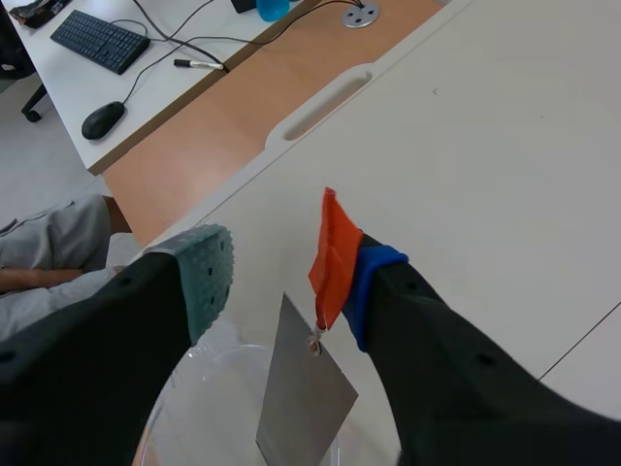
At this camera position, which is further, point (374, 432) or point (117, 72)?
point (117, 72)

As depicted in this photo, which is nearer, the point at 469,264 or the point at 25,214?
the point at 469,264

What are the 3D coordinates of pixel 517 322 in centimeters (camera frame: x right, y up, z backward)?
(12.3, -5.6, -23.0)

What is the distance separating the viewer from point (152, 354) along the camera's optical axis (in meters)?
0.080

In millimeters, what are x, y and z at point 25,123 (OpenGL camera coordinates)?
(-1775, 654, -2288)

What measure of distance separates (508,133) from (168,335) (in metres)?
0.289

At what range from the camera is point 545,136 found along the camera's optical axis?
278mm

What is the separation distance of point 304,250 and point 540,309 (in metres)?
0.162

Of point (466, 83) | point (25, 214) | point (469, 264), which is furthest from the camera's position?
point (25, 214)

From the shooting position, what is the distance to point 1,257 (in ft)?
3.080

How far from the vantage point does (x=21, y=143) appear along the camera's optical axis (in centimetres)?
220.5

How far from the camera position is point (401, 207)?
286mm

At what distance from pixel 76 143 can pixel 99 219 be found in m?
0.319

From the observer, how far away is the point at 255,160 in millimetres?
342

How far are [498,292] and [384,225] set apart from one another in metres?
0.089

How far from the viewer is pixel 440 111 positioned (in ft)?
1.029

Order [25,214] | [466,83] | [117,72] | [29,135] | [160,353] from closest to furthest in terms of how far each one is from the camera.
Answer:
[160,353], [466,83], [117,72], [25,214], [29,135]

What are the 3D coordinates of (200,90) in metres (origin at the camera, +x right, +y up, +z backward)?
(-0.243, 0.294, -0.792)

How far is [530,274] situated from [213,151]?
0.578 m

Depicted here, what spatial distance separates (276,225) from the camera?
1.008ft

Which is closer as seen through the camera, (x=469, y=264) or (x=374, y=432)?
(x=374, y=432)

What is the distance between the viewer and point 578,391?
0.207 meters

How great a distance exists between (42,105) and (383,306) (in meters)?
2.940
